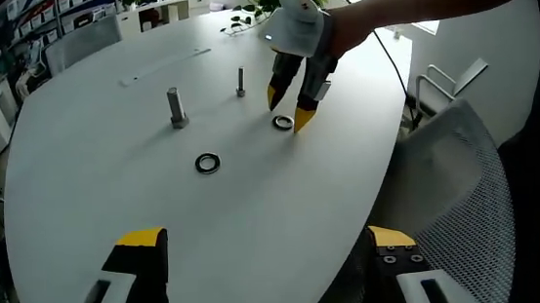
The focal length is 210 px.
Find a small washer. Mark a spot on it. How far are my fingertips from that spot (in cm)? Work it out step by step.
Where the fingertips would meet: at (265, 238), depth ≈ 11.6 cm
Small washer: at (205, 156), depth ≈ 27.8 cm
Forward = object depth - fingertip depth = 27.8 - 11.6 = 16.2 cm
Right of the fingertips ≈ -7.9 cm
Down from the fingertips ≈ -3.9 cm
Distance = √(forward² + right² + down²) = √(16.2² + (-7.9)² + (-3.9)²) = 18.4 cm
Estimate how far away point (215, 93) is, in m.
0.399
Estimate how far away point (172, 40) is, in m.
0.679
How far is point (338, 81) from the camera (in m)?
0.467
